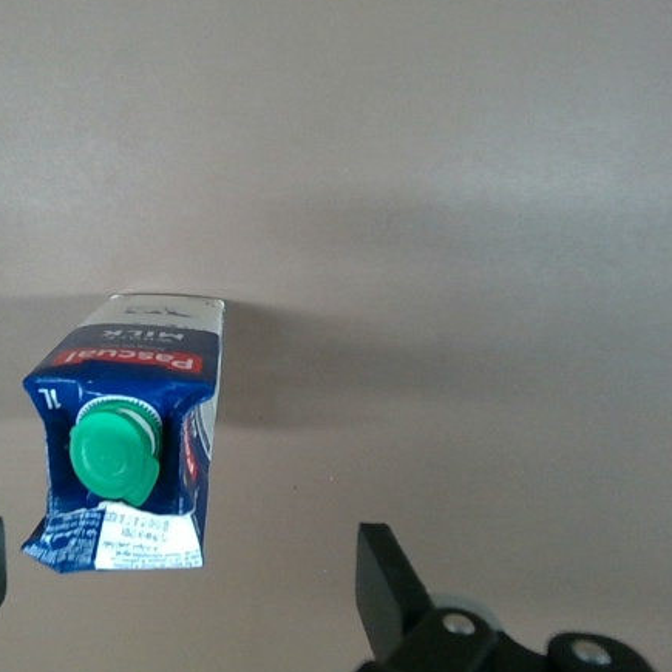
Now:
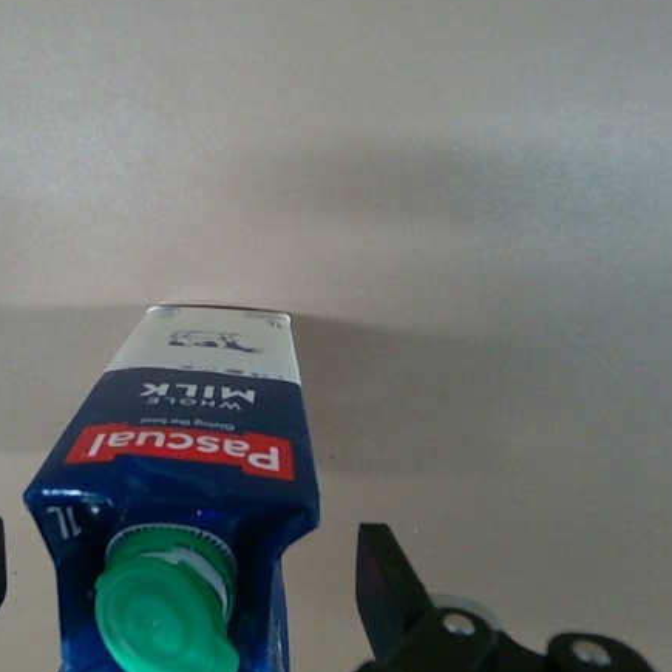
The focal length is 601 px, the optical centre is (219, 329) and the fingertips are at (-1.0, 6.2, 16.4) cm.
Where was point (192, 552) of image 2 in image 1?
[132, 413]
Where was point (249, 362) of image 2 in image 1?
[183, 321]
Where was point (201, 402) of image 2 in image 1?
[144, 338]
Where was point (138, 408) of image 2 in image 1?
[99, 341]
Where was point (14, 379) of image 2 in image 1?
[1, 356]
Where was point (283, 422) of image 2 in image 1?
[200, 349]
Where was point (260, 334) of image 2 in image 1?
[195, 308]
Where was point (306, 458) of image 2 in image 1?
[212, 366]
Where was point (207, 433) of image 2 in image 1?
[146, 351]
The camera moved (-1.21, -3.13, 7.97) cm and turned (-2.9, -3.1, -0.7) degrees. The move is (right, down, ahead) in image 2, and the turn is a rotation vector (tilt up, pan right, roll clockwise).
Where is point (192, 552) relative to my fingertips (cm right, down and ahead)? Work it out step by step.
In image 1: (132, 413)
Lens distortion: small
Corrected for the turn = (132, 413) rotated by (2.9, 3.1, 0.7) degrees = (165, 381)
Shift in y = 381 - 552 = -171 px
Pixels from centre = 381 - 329 = 52 px
Depth = (focal length × move down - pixels from centre × move ahead) / shift = (601 × (-3.13) - 52 × 7.97) / (-171) = (-1881.13 - 414.44) / (-171) = -2295.57 / (-171) = 13.4 cm
Right of the camera = (x - centre x) × depth / focal length = (192 - 219) × 13.4 / 601 = -0.6 cm
Down from the camera = (y - centre y) × depth / focal length = (552 - 329) × 13.4 / 601 = 5.0 cm
Offset = (right, down, depth) - fingertips = (-0.6, 5.0, 13.4) - (-1.0, 6.2, 16.4) = (0.4, -1.2, -3.0) cm
Between the fingers? maybe
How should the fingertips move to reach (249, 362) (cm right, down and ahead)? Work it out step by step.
In image 1: (183, 321)
Lens distortion: small
Corrected for the turn = (183, 321) rotated by (2.9, 3.1, 0.7) degrees = (216, 290)
Shift in y = 290 - 362 = -72 px
Pixels from centre = 290 - 329 = -39 px
Depth = (focal length × move down - pixels from centre × move ahead) / shift = (601 × (-3.13) - (-39) × 7.97) / (-72) = (-1881.13 - (-310.83)) / (-72) = -1570.3 / (-72) = 21.8 cm
Right of the camera = (x - centre x) × depth / focal length = (249 - 219) × 21.8 / 601 = 1.1 cm
Down from the camera = (y - centre y) × depth / focal length = (362 - 329) × 21.8 / 601 = 1.2 cm
Offset = (right, down, depth) - fingertips = (1.1, 1.2, 21.8) - (-1.0, 6.2, 16.4) = (2.1, -5.0, 5.4) cm
Between the fingers? no
